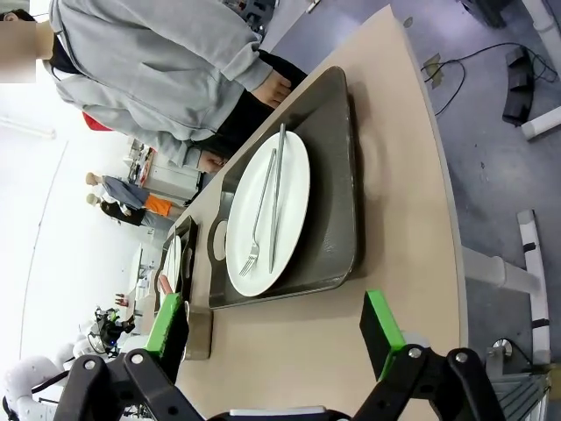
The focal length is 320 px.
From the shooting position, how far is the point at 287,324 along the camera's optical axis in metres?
0.40

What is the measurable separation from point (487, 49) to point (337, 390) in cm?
141.1

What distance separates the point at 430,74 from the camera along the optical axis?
129.3cm

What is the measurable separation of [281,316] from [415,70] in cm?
34.7

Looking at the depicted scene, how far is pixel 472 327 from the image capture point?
3.049 ft

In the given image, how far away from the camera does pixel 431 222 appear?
252 mm

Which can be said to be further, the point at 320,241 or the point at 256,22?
the point at 256,22

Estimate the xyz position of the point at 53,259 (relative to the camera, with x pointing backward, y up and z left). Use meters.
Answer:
(-3.840, -0.638, 3.376)

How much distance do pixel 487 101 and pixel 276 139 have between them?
1.03 m

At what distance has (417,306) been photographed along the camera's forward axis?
0.796 ft

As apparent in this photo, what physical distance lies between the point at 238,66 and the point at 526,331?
114.4cm

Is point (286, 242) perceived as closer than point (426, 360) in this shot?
No

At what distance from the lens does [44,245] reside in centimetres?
377.2

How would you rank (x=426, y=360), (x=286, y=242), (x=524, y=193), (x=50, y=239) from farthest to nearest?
(x=50, y=239) → (x=524, y=193) → (x=286, y=242) → (x=426, y=360)

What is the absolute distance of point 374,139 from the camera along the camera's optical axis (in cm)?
33.9

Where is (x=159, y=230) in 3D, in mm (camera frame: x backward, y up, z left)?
(-5015, -233, 2029)

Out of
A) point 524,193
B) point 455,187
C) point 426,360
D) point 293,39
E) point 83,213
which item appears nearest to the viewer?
point 426,360

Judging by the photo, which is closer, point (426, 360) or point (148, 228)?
point (426, 360)

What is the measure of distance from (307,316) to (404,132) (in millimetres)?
235

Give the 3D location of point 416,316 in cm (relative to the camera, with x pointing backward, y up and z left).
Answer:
(-24.1, -8.4, -11.3)

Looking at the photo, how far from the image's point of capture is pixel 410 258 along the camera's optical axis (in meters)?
0.26

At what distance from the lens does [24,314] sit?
10.914ft

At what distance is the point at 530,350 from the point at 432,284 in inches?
35.62
